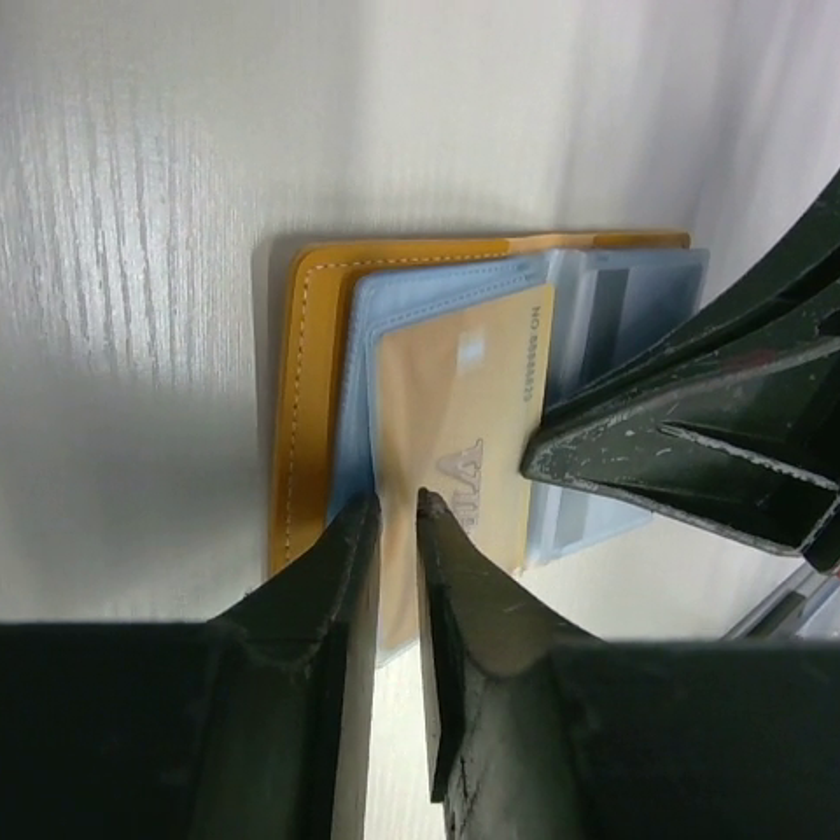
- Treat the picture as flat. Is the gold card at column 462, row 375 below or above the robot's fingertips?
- In the picture, the gold card at column 462, row 375 is above the robot's fingertips.
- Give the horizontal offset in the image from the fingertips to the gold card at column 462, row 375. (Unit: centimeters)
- Something like 1.5 centimeters right.
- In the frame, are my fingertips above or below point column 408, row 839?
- The fingertips appear above point column 408, row 839 in the frame.
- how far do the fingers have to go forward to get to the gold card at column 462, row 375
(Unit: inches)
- Looks like 1.1 inches.
